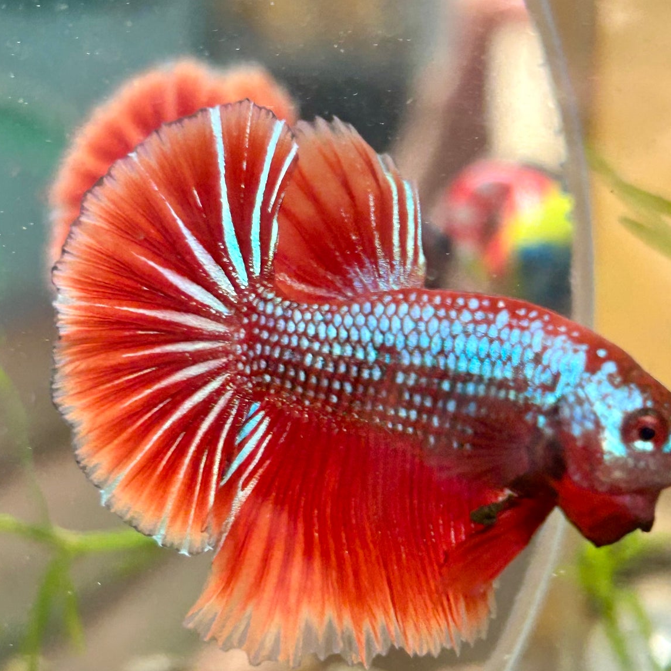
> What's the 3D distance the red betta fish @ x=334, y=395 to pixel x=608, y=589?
around 0.061 meters
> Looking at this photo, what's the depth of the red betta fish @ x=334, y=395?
around 0.096 meters
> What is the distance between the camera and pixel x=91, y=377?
around 0.099 meters
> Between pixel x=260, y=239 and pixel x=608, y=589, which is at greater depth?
pixel x=608, y=589
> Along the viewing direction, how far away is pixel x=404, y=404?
around 0.095 meters
